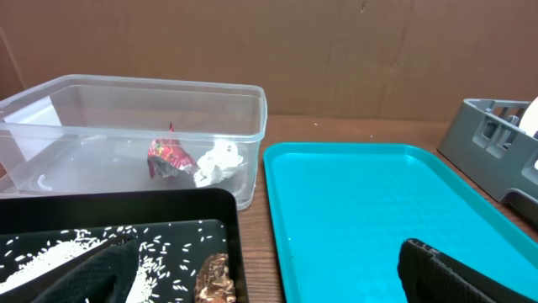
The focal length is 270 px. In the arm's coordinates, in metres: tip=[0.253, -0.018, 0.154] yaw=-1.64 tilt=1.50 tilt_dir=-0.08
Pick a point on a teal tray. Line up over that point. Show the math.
Teal tray: pixel (363, 196)
Where the gripper would land: below the picture
Offset right in the picture ≈ 0.147 m
Offset up in the picture ≈ 0.236 m
Picture right, in the arm's axes = (cos(yaw), sin(yaw)) = (cos(-1.64), sin(-1.64)) = (-0.069, -0.998)
Picture up, in the arm's axes = (-sin(yaw), cos(yaw)) = (0.998, -0.069)
Move = offset right × picture right + offset up × picture up = 0.147 × (-0.069, -0.998) + 0.236 × (0.998, -0.069) = (0.225, -0.163) m
New position = tip + move = (0.253, -0.018) + (0.225, -0.163) = (0.478, -0.181) m
Length of the move = √(0.225² + (-0.163)²) = 0.278 m
Already lined up (within 0.02 m)? 0.278 ≥ 0.02, so no
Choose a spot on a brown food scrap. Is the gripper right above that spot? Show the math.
Brown food scrap: pixel (215, 289)
Where the gripper would land: below the picture
Offset right in the picture ≈ -0.032 m
Offset up in the picture ≈ 0.073 m
Picture right, in the arm's axes = (cos(yaw), sin(yaw)) = (cos(-1.64), sin(-1.64)) = (-0.069, -0.998)
Picture up, in the arm's axes = (-sin(yaw), cos(yaw)) = (0.998, -0.069)
Move = offset right × picture right + offset up × picture up = -0.032 × (-0.069, -0.998) + 0.073 × (0.998, -0.069) = (0.075, 0.027) m
New position = tip + move = (0.253, -0.018) + (0.075, 0.027) = (0.328, 0.009) m
Length of the move = √(0.075² + 0.027²) = 0.080 m
Lined up (within 0.02 m)? 0.080 ≥ 0.02, so no
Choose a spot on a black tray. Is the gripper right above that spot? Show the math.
Black tray: pixel (44, 214)
Where the gripper would land: below the picture
Offset right in the picture ≈ -0.221 m
Offset up in the picture ≈ 0.144 m
Picture right, in the arm's axes = (cos(yaw), sin(yaw)) = (cos(-1.64), sin(-1.64)) = (-0.069, -0.998)
Picture up, in the arm's axes = (-sin(yaw), cos(yaw)) = (0.998, -0.069)
Move = offset right × picture right + offset up × picture up = -0.221 × (-0.069, -0.998) + 0.144 × (0.998, -0.069) = (0.159, 0.211) m
New position = tip + move = (0.253, -0.018) + (0.159, 0.211) = (0.412, 0.193) m
Length of the move = √(0.159² + 0.211²) = 0.264 m
Lined up (within 0.02 m)? 0.264 ≥ 0.02, so no
